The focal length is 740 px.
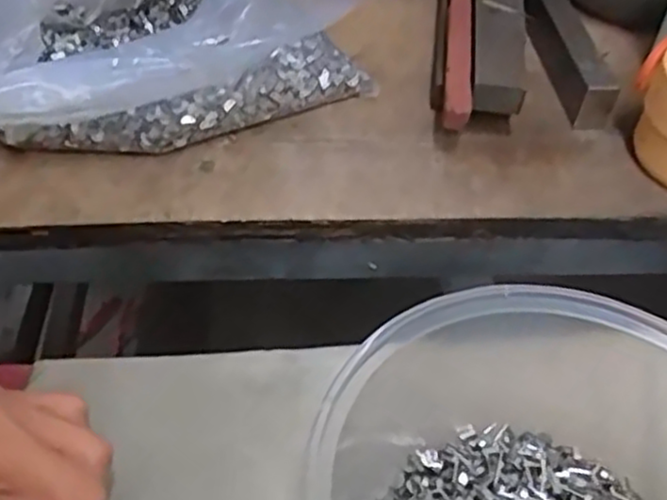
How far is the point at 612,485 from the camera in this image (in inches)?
10.12

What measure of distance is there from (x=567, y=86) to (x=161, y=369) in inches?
9.40

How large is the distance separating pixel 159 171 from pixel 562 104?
20.8 cm

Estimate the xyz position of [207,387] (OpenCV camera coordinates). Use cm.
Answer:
(-5.1, 5.5, 29.9)

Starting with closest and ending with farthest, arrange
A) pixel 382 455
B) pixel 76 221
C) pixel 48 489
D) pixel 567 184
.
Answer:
1. pixel 48 489
2. pixel 382 455
3. pixel 76 221
4. pixel 567 184

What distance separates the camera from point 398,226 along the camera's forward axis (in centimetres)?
32.0

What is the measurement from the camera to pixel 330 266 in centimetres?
37.1

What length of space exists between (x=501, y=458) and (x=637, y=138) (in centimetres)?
17.5

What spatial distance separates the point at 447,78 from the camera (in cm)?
35.0

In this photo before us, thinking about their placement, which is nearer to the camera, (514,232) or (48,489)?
(48,489)

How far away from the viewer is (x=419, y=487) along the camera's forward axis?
0.260 m

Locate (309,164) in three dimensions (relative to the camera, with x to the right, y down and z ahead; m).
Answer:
(-0.011, -0.039, 0.339)

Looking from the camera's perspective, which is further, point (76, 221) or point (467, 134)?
point (467, 134)

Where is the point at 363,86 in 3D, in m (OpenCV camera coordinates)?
(0.015, -0.082, 0.371)

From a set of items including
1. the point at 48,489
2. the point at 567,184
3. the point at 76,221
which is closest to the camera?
the point at 48,489

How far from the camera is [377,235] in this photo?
0.325m

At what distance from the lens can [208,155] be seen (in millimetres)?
339

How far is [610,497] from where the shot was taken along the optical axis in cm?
25.1

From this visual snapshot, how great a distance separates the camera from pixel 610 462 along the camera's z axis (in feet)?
0.861

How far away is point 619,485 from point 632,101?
0.183 metres

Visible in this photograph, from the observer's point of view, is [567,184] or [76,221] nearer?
[76,221]

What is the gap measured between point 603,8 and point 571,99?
94mm
